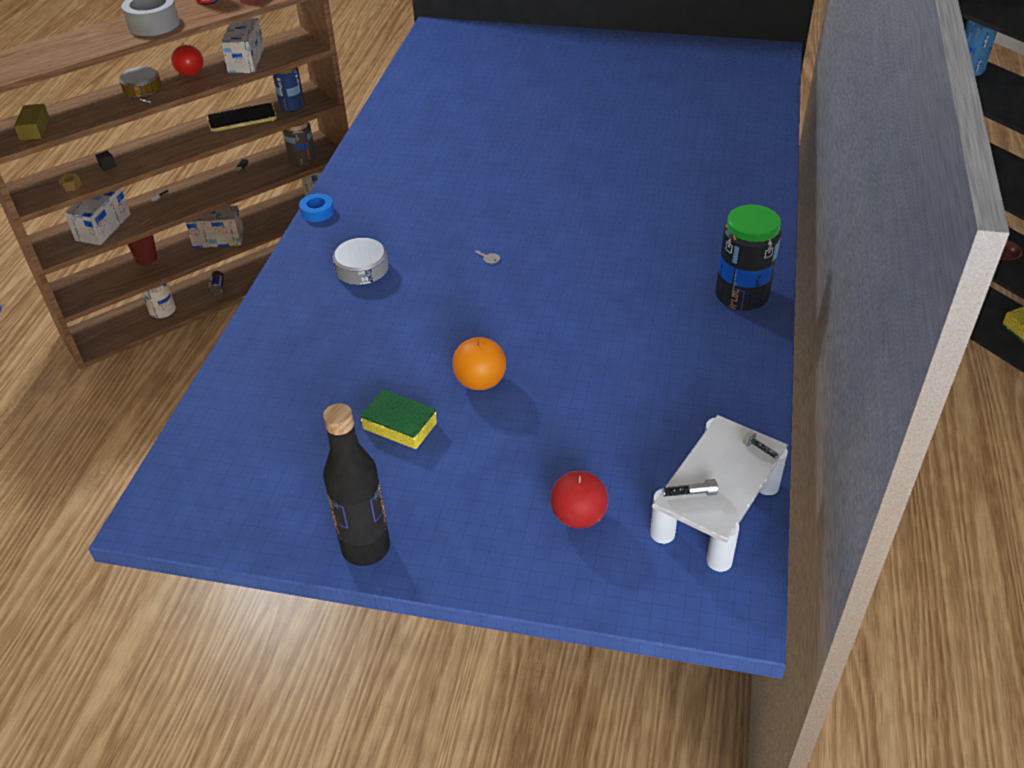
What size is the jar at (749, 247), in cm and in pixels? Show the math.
True size: about 15.3 cm
Opposite edges: (739, 309), (756, 205)
Size in the image = sqrt((756 - 739)^2 + (309 - 205)^2) = 105 px
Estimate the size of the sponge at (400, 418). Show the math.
True size: about 9.1 cm
Opposite edges: (368, 406), (429, 430)
Size in the image = sqrt((429 - 368)^2 + (430 - 406)^2) = 66 px
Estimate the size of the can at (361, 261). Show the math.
True size: about 8.4 cm
Opposite edges: (333, 261), (387, 261)
Size in the image = 387 - 333 = 54 px
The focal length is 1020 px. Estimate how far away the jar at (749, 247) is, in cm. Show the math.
Depth = focal length * true size / size in the image = 1020 * 15.3 / 105 = 148.6 cm
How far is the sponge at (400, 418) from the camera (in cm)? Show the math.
Depth = focal length * true size / size in the image = 1020 * 9.1 / 66 = 140.6 cm
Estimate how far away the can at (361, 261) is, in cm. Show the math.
Depth = focal length * true size / size in the image = 1020 * 8.4 / 54 = 158.7 cm
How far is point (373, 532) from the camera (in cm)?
118.8
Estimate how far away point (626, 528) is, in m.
1.25
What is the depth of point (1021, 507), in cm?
209.1
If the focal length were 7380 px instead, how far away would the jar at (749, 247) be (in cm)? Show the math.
Depth = focal length * true size / size in the image = 7380 * 15.3 / 105 = 1075.4 cm
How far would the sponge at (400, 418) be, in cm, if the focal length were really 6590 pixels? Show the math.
Depth = focal length * true size / size in the image = 6590 * 9.1 / 66 = 908.6 cm
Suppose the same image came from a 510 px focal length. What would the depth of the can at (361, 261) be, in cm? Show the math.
Depth = focal length * true size / size in the image = 510 * 8.4 / 54 = 79.3 cm
